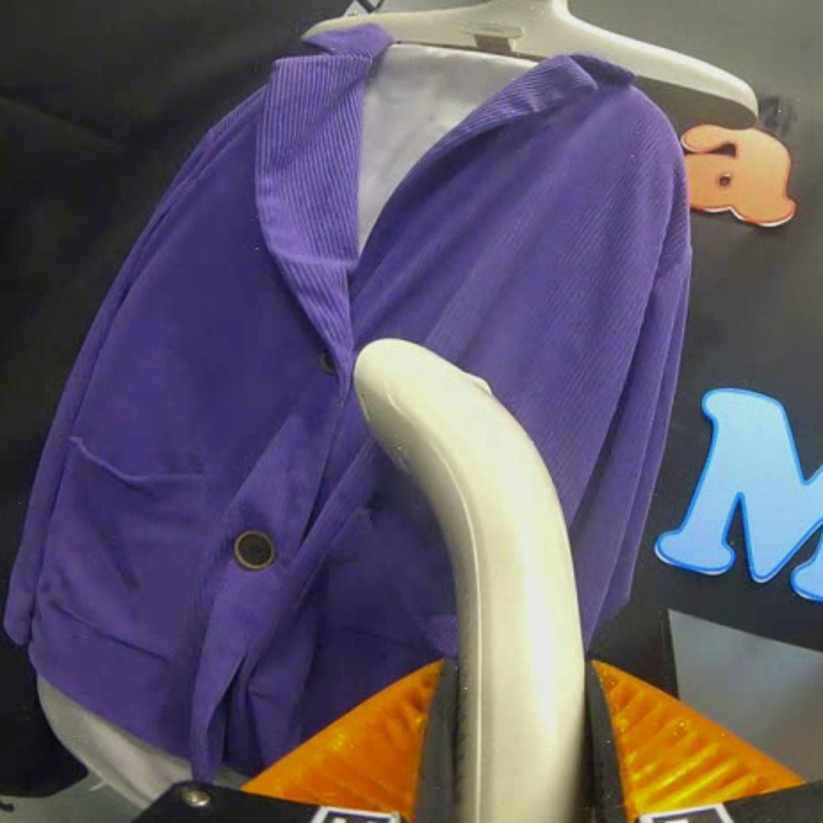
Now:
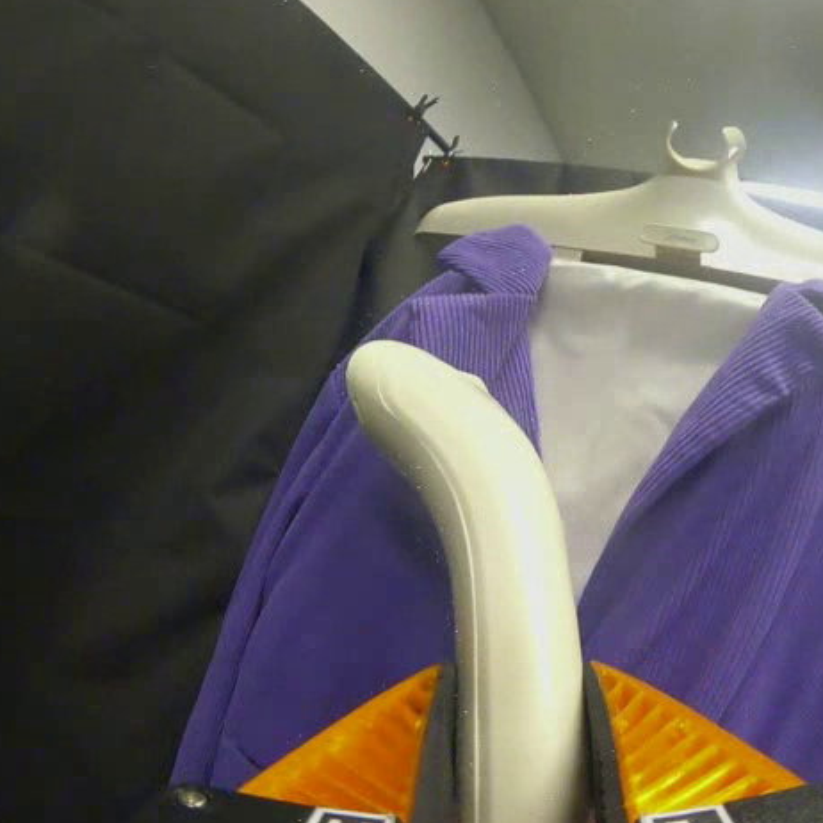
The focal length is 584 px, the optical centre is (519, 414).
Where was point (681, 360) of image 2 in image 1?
[471, 102]
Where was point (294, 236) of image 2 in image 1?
[215, 76]
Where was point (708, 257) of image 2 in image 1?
[515, 43]
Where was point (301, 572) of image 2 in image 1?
[162, 263]
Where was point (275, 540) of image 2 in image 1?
[148, 247]
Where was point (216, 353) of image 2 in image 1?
[132, 176]
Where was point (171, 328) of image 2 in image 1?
[96, 152]
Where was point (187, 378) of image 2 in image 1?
[104, 197]
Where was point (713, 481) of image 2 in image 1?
[471, 172]
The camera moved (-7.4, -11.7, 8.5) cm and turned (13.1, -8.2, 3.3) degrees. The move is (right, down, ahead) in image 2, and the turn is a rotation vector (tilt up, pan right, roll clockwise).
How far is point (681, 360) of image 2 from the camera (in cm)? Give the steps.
In image 1: (471, 102)
Lens distortion: too large to triangulate
Estimated depth ~ 28.8 cm
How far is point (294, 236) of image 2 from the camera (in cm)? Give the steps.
In image 1: (215, 76)
Lens distortion: too large to triangulate
Estimated depth ~ 88.2 cm
